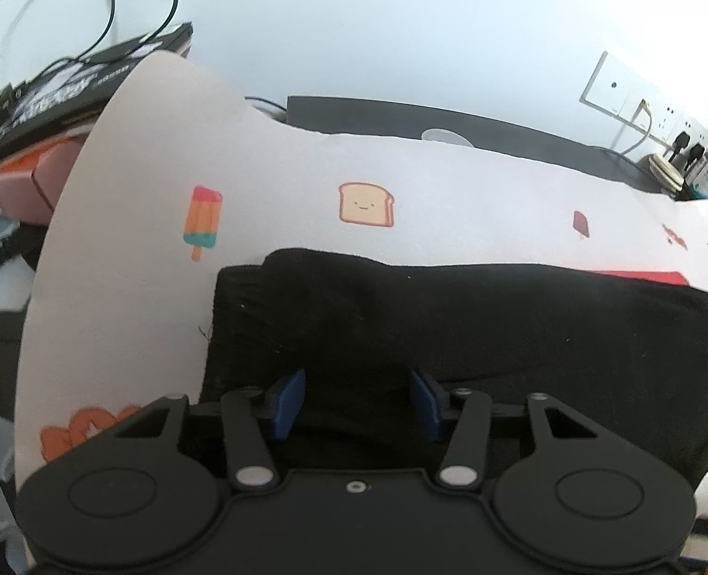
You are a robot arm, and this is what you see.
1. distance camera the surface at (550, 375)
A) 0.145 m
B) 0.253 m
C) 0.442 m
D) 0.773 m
A)
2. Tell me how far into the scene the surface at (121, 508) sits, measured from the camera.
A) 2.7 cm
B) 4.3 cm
B)
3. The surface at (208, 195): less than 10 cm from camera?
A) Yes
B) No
B)
